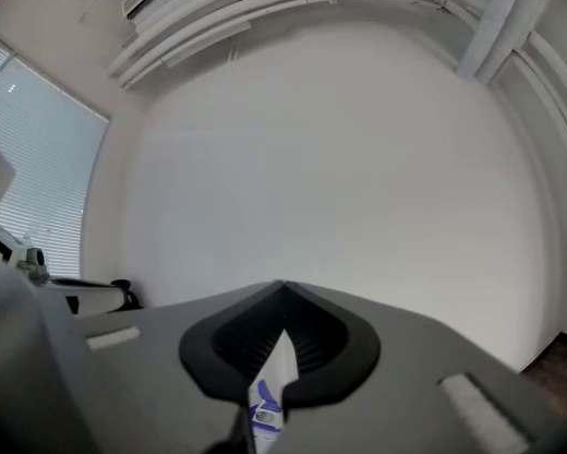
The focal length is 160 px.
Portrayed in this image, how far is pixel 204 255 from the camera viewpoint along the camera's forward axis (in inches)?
28.91

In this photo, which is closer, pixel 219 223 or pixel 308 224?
pixel 308 224

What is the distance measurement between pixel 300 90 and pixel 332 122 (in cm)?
29.2

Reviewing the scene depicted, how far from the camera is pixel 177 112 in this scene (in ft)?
3.031

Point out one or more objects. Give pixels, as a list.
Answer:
- pack [267, 403]

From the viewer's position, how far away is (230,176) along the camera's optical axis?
73.5cm

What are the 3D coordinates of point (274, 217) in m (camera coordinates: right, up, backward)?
(-0.038, 0.037, -0.665)

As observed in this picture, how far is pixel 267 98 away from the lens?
2.398 ft

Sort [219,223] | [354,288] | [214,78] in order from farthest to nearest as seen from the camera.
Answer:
1. [214,78]
2. [219,223]
3. [354,288]

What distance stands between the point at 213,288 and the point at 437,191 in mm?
1048

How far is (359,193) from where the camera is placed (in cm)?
58.8

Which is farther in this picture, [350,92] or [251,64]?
[251,64]

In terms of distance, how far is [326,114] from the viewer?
644 millimetres

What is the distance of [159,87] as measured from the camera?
43.25 inches

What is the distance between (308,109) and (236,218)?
24.66 inches

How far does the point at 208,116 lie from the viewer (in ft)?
2.709

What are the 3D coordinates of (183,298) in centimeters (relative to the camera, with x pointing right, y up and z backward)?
(-49.8, -37.2, -74.5)

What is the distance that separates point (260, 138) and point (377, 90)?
2.187 ft
